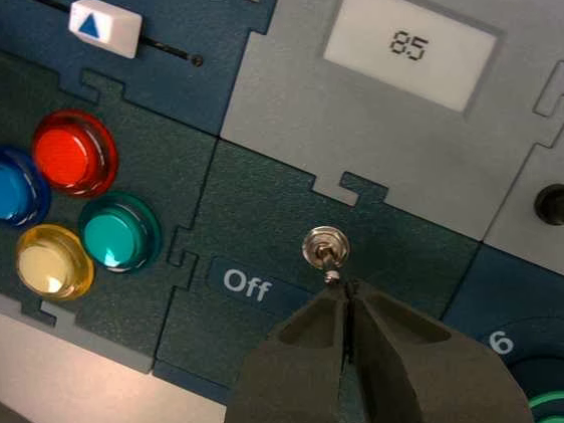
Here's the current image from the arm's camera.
1. Judging by the image, how wide do you think the top switch @ (325,248) is? [metres] Reply in plain English.
Looks like 0.018 m.
2. Let's figure out how wide the white slider @ (105,26) is. [metres] Reply in plain English.
About 0.014 m, judging by the image.
3. What's the distance to the top switch @ (325,248) from the camera position? [metres] Reply in plain English.
That's 0.155 m.
